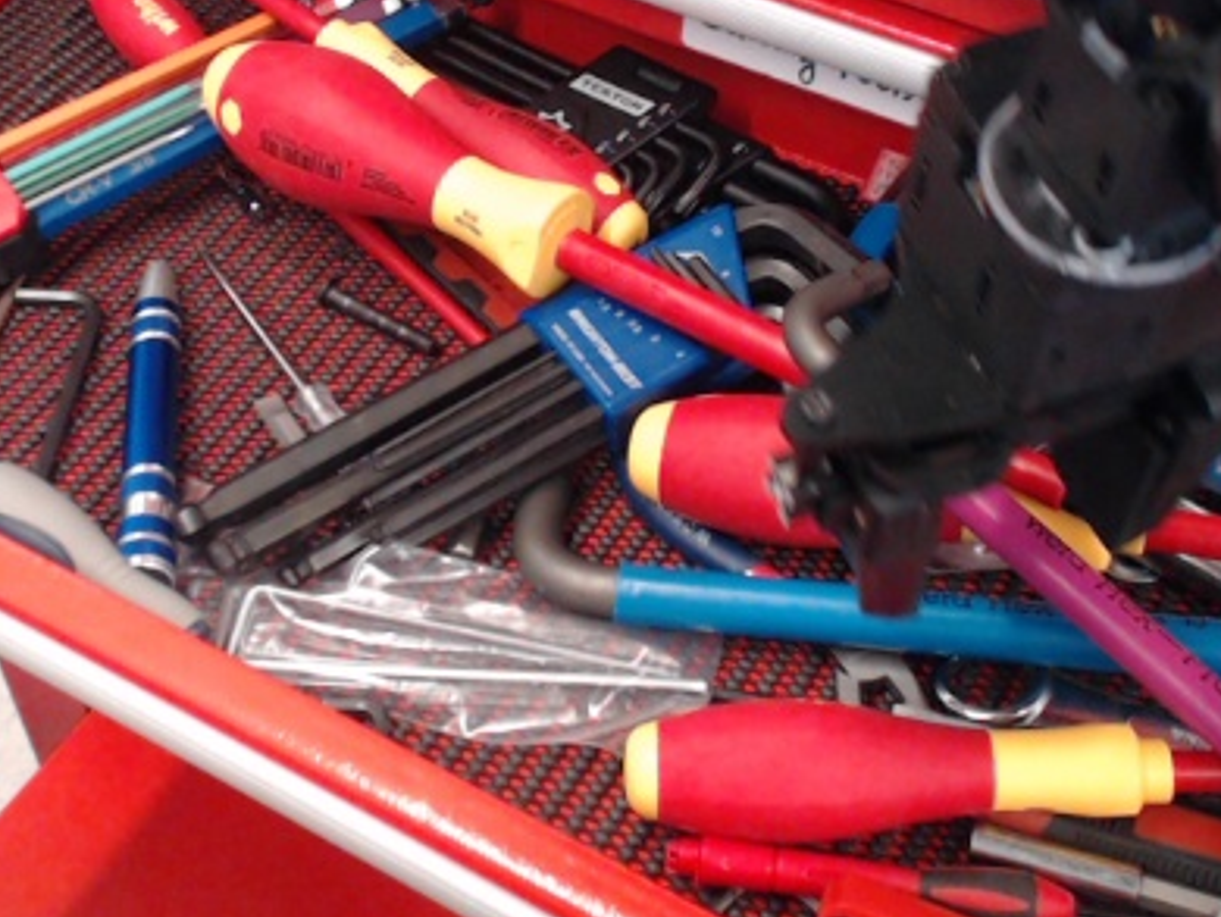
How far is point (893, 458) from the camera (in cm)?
33.0
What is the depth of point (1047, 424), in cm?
32.6
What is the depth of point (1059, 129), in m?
0.285
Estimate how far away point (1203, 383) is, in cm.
34.7
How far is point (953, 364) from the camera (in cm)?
33.0
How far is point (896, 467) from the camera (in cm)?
33.3
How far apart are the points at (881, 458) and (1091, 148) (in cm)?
7.6
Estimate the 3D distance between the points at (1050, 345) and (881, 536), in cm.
4.9
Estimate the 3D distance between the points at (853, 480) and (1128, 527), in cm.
7.6
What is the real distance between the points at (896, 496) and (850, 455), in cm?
1.6
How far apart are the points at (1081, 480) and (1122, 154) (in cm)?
13.3
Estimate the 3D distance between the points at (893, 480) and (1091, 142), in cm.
7.9
